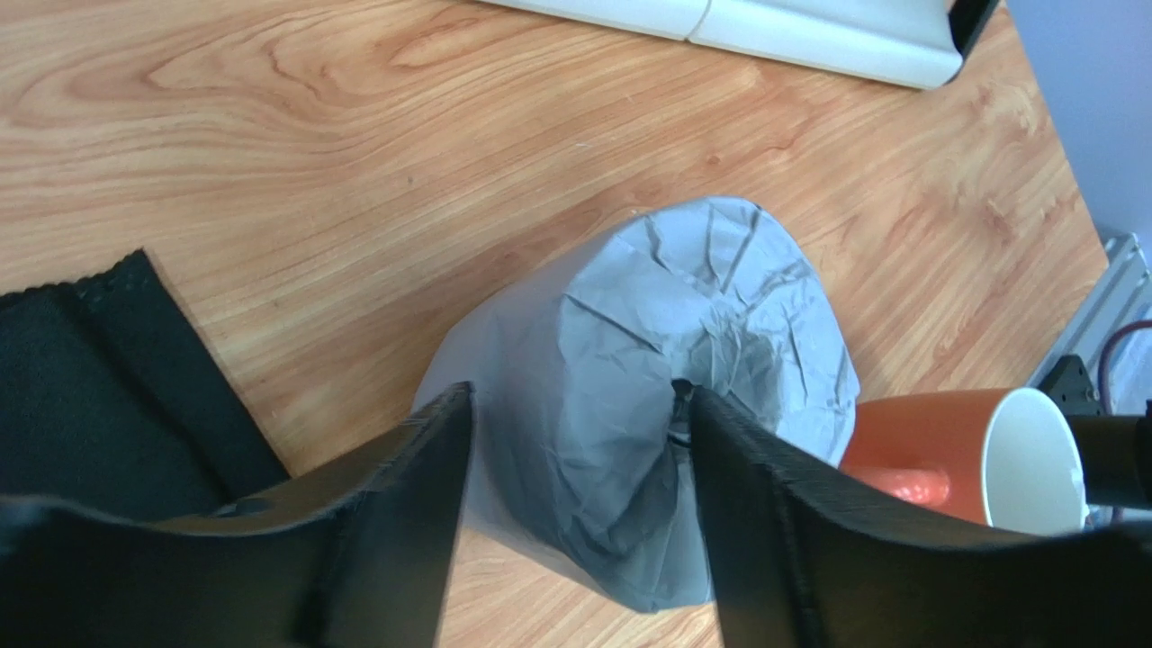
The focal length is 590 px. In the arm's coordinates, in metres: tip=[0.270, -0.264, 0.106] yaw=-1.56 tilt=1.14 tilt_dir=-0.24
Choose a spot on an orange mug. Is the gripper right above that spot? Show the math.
Orange mug: pixel (969, 453)
Going straight down, the gripper lands at: (581, 403)
Gap right in the picture: about 0.174 m
Gap up in the picture: about -0.012 m
Picture right, in the arm's axes = (cos(yaw), sin(yaw)) = (cos(-1.56), sin(-1.56)) = (0.011, -1.000)
Picture up, in the arm's axes = (-sin(yaw), cos(yaw)) = (1.000, 0.011)
Move = gap right * picture right + gap up * picture up = 0.174 * (0.011, -1.000) + (-0.012) * (1.000, 0.011) = (-0.010, -0.174) m
Target = tip + move = (0.270, -0.264) + (-0.010, -0.174) = (0.260, -0.438) m
Distance to move = sqrt((-0.010)^2 + (-0.174)^2) = 0.174 m
Lined up (within 0.02 m)? 0.174 >= 0.02, so no
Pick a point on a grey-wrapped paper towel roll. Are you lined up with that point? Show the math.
Grey-wrapped paper towel roll: pixel (686, 300)
Going straight down, the gripper lands at: (581, 403)
Gap right in the picture: about 0.016 m
Gap up in the picture: about 0.024 m
Picture right, in the arm's axes = (cos(yaw), sin(yaw)) = (cos(-1.56), sin(-1.56)) = (0.011, -1.000)
Picture up, in the arm's axes = (-sin(yaw), cos(yaw)) = (1.000, 0.011)
Move = gap right * picture right + gap up * picture up = 0.016 * (0.011, -1.000) + 0.024 * (1.000, 0.011) = (0.024, -0.016) m
Target = tip + move = (0.270, -0.264) + (0.024, -0.016) = (0.294, -0.280) m
Distance to move = sqrt(0.024^2 + (-0.016)^2) = 0.029 m
Lined up (within 0.02 m)? 0.029 >= 0.02, so no
